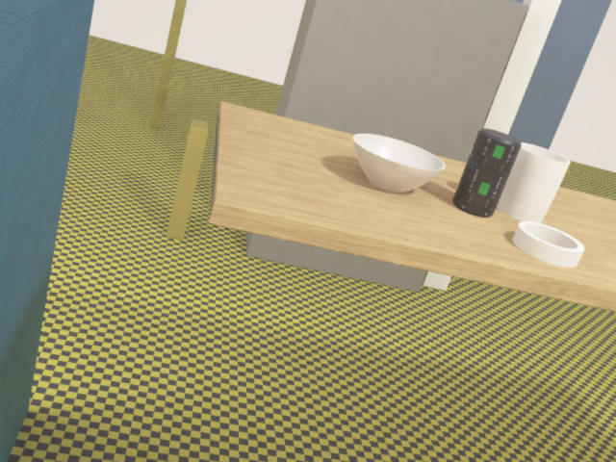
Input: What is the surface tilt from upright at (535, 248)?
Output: About 0°
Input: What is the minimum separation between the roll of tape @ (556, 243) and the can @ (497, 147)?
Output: About 57 mm
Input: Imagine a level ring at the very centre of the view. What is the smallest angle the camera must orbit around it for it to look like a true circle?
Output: About 69°
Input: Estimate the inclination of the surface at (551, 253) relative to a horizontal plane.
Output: About 90°
